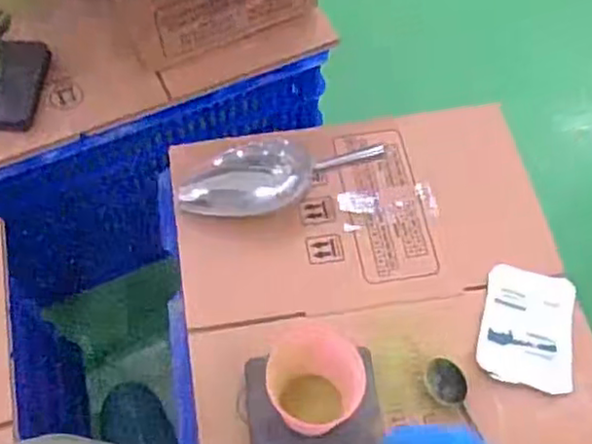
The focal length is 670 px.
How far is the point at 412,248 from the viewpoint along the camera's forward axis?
75.9 cm

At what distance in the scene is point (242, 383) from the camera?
66.1 centimetres

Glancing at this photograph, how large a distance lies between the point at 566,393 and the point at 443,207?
23.9 centimetres

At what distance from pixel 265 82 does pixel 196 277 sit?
1.052 ft

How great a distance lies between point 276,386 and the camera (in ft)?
2.04

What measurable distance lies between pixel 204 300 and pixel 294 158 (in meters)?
0.19

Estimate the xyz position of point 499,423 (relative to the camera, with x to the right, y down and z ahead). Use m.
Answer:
(0.202, 0.200, 0.667)

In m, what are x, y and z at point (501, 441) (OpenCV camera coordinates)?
(0.202, 0.216, 0.660)

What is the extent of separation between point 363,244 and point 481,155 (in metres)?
0.19

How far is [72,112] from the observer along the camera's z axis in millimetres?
847

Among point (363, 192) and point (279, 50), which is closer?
point (363, 192)

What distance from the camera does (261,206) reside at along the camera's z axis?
0.77m

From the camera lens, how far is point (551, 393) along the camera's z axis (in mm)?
682

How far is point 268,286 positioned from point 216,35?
330 mm

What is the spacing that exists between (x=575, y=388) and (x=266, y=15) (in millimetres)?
562

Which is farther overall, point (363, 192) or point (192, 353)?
point (363, 192)

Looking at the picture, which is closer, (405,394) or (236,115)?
(405,394)

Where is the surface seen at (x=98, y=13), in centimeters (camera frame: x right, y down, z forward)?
(-24.7, -26.1, 84.4)

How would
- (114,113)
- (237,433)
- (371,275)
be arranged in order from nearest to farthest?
(237,433) < (371,275) < (114,113)

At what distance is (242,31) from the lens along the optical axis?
2.801ft

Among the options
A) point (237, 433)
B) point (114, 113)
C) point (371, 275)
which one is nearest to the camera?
point (237, 433)

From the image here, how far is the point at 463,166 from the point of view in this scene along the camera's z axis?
0.81 meters

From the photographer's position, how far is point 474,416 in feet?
2.17
